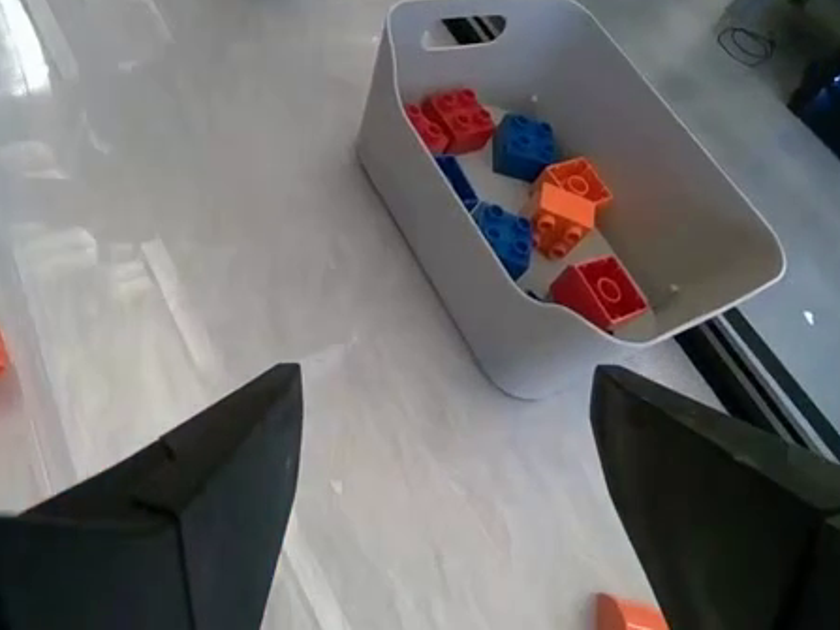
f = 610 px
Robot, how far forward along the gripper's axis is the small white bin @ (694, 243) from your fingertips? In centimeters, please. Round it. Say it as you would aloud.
Twenty-two centimetres
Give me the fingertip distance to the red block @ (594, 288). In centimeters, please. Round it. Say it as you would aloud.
Twenty centimetres
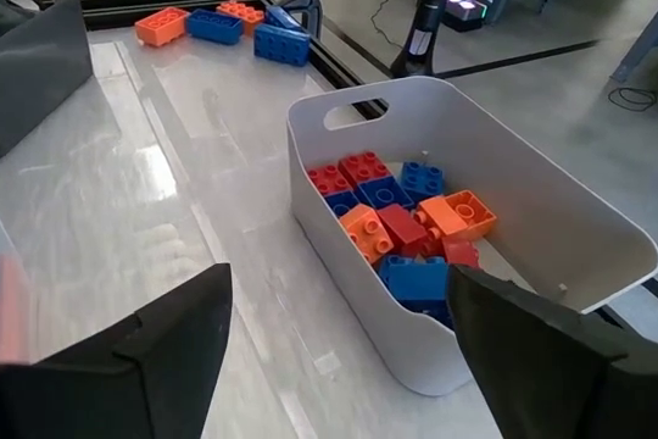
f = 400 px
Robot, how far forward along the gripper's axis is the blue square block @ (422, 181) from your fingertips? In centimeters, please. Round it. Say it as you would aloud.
Twenty centimetres
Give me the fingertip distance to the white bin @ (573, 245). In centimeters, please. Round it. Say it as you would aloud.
Twenty centimetres
